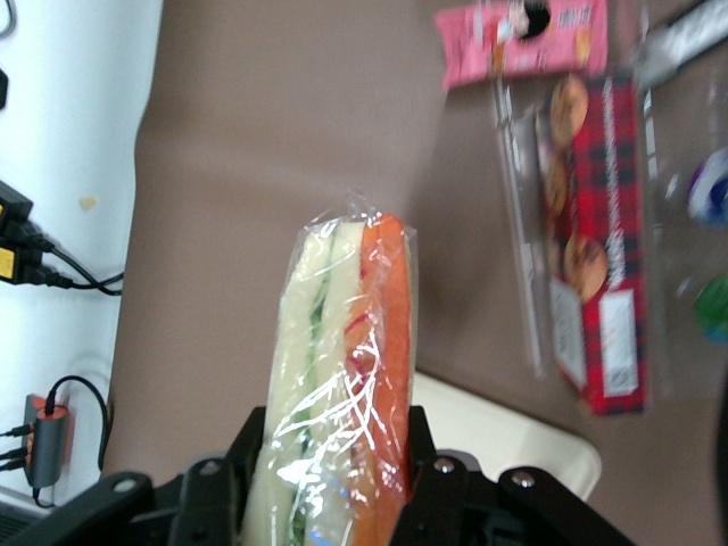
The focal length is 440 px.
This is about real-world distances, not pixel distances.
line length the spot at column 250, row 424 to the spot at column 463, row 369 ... 33.7cm
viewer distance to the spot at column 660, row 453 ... 42.4cm
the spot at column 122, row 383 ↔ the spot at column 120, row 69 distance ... 34.3cm
